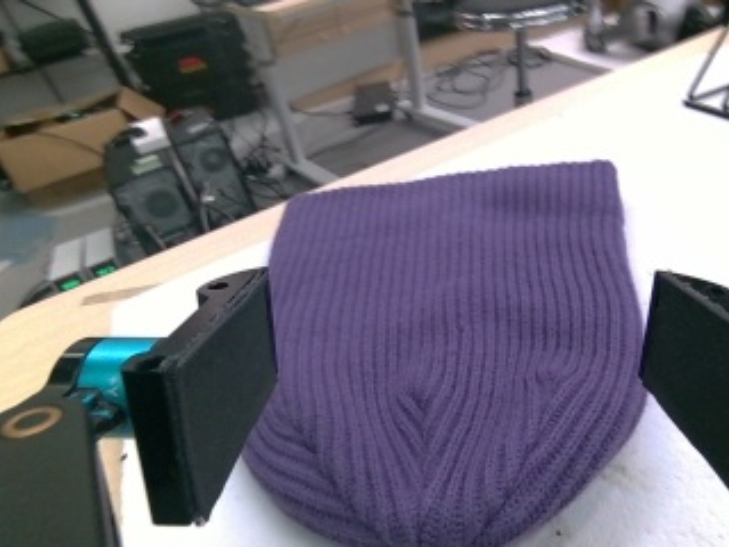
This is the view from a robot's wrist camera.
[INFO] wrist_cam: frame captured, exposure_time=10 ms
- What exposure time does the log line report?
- 10 ms
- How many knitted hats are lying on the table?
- There is one knitted hat on the table.
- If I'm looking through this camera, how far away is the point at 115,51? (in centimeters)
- 253.6 cm
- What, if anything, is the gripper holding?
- Nothing appears to be held.
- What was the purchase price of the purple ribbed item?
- The price of the purple ribbed item cannot be determined from the photo.
